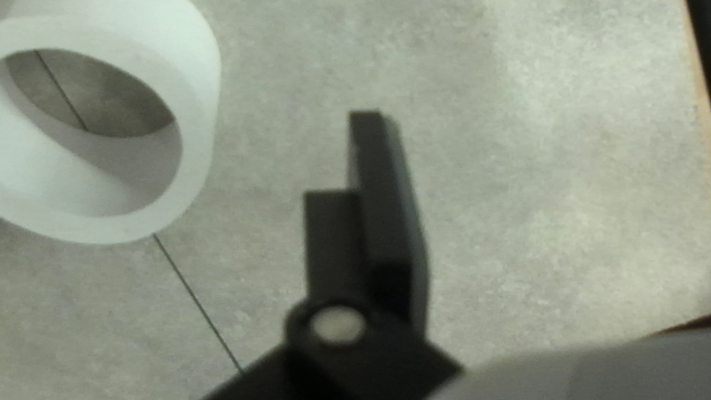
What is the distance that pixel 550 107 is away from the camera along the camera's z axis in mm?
272

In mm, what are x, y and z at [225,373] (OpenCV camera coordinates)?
(-44, 58, 321)

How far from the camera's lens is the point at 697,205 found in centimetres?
29.5

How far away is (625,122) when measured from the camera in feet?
0.908

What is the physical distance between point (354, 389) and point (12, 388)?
0.814 ft

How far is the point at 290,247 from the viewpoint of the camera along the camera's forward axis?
293 mm

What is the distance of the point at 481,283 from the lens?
30.6cm

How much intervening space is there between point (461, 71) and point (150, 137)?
0.089 metres

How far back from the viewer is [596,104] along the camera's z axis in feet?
0.894

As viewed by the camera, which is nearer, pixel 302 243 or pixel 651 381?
pixel 651 381

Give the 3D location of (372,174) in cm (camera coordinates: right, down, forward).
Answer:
(0.2, -0.4, 13.1)

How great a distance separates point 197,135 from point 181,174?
12mm

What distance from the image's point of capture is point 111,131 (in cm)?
26.5

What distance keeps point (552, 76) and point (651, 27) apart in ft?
0.096

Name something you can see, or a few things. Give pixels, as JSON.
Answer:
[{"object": "white ring", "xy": [173, 41]}]

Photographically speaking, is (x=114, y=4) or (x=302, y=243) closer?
(x=114, y=4)

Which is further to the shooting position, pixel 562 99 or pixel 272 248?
pixel 272 248

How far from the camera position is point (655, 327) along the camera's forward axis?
0.322m
